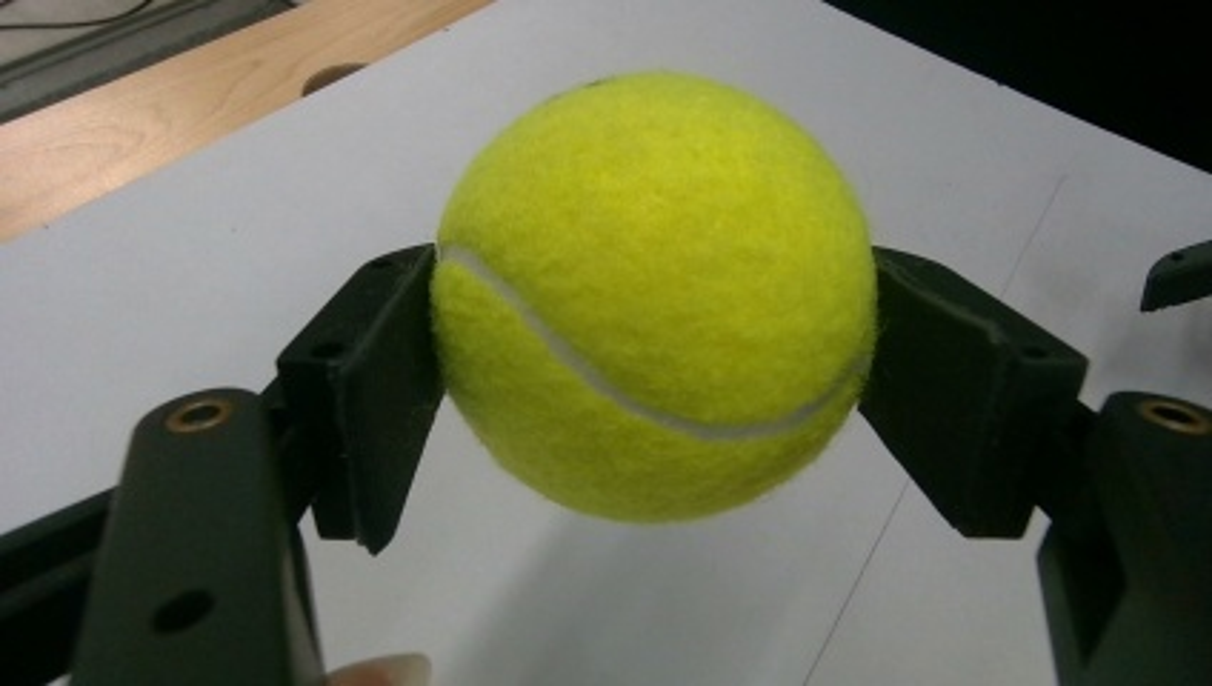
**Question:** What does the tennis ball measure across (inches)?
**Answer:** 2.6 in.

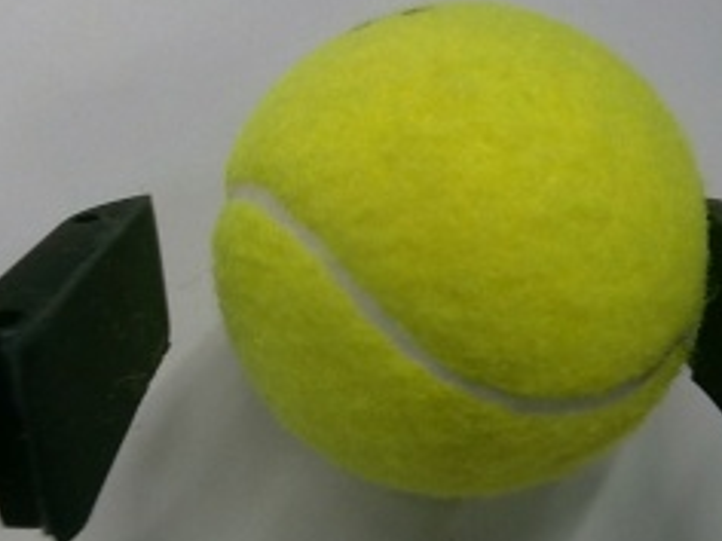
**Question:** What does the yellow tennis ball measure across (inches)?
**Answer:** 2.2 in.

